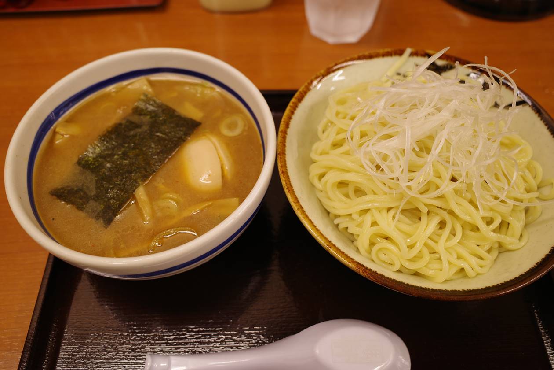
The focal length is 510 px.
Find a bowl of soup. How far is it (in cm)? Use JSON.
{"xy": [142, 164], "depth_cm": 32.8}
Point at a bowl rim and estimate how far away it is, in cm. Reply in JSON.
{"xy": [174, 252], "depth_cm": 26.6}
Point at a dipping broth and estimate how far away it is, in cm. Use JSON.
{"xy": [171, 185], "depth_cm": 32.2}
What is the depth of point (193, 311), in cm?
31.4
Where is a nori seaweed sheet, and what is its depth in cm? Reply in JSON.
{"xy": [125, 159], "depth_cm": 33.0}
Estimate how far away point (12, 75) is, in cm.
47.4
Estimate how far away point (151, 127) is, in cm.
34.7
